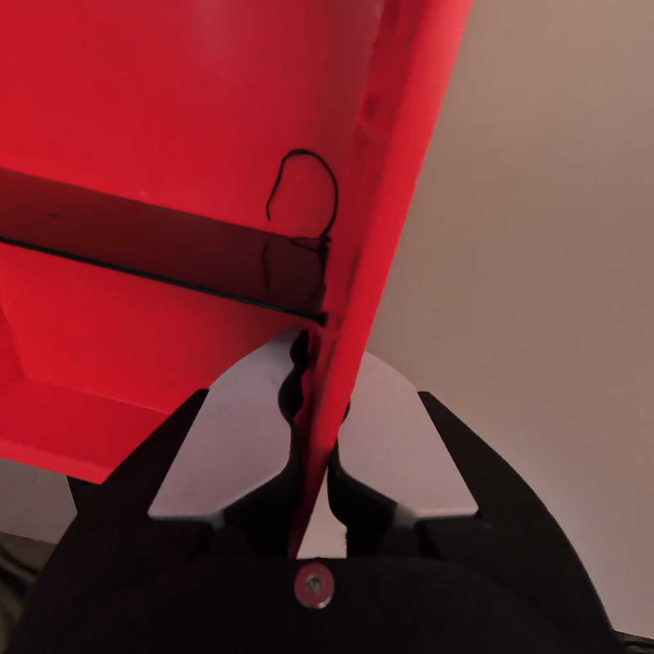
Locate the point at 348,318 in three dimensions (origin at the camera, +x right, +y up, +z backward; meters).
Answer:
(0.005, 0.001, -0.073)

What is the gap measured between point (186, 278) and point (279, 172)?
69 mm

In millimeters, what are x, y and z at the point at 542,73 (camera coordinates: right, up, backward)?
(75, 88, -126)

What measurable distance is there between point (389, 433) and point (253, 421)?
3.4cm

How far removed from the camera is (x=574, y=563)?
54mm

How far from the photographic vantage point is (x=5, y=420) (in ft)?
0.61

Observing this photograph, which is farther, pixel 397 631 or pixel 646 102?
pixel 646 102

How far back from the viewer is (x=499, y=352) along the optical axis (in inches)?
6.76

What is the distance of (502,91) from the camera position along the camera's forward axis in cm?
12.9

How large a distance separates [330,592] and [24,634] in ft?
0.15

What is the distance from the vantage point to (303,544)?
0.868 feet

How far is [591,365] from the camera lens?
0.17 metres

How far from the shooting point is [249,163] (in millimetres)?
147

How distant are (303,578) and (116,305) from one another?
0.18 metres

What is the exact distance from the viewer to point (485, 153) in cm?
13.8

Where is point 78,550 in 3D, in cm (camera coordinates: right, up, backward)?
(-4.4, -3.9, -5.4)

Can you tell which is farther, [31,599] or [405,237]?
[405,237]

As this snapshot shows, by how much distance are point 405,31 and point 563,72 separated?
0.326 feet

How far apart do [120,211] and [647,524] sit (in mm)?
350

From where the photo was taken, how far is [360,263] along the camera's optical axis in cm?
6.6
